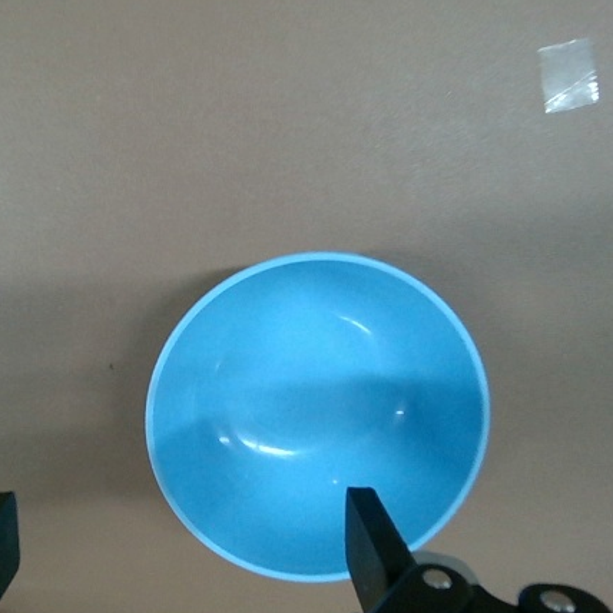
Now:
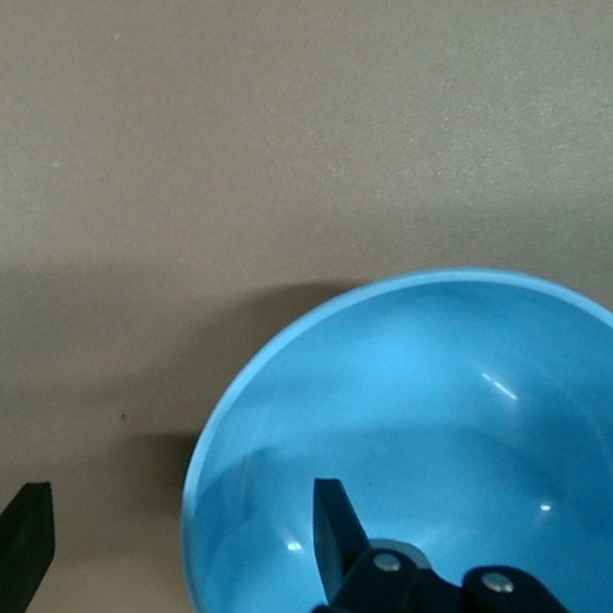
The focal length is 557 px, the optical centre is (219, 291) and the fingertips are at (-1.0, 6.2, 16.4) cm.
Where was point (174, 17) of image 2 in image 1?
[137, 84]
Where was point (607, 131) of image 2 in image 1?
[446, 153]
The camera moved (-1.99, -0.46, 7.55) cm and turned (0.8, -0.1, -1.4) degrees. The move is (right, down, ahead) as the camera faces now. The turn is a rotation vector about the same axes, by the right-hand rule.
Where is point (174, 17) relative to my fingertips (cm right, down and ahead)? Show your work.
Same point in image 1: (137, 84)
Lens distortion: small
Without the rotation = (137, 84) rotated by (-0.8, 0.1, 1.4) degrees = (143, 91)
Disparity in y = 91 − 17 = 74 px
Pixels from centre = 91 − 291 = -200 px
Depth = (focal length × move down − pixels from centre × move ahead) ÷ disparity = (557 × (-0.46) − (-200) × 7.55) ÷ 74 = (-256.22 − (-1510)) ÷ 74 = 1253.78 ÷ 74 = 16.9 cm
Right of the camera = (x − centre x) × depth ÷ focal length = (174 − 219) × 16.9 ÷ 557 = -1.4 cm
Down from the camera = (y − centre y) × depth ÷ focal length = (17 − 291) × 16.9 ÷ 557 = -8.3 cm
From the fingertips = (right, down, depth) − fingertips = (-1.4, -8.3, 16.9) − (-1.0, 6.2, 16.4) = (-0.4, -14.5, 0.5) cm
Between the fingers? no
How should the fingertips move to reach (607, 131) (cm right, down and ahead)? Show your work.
Same point in image 1: (446, 153)
Lens distortion: small
Without the rotation = (446, 153) rotated by (-0.8, 0.1, 1.4) degrees = (450, 167)
Disparity in x = 450 − 607 = -157 px
Pixels from centre = 450 − 219 = 231 px
Depth = (focal length × move right − pixels from centre × move ahead) ÷ disparity = (557 × (-1.99) − 231 × 7.55) ÷ (-157) = (-1108.43 − 1744.05) ÷ (-157) = -2852.48 ÷ (-157) = 18.2 cm
Right of the camera ≈ 12.9 cm
Down from the camera ≈ -5.3 cm
From the fingertips = (right, down, depth) − fingertips = (12.9, -5.3, 18.2) − (-1.0, 6.2, 16.4) = (13.9, -11.5, 1.8) cm
Between the fingers? no
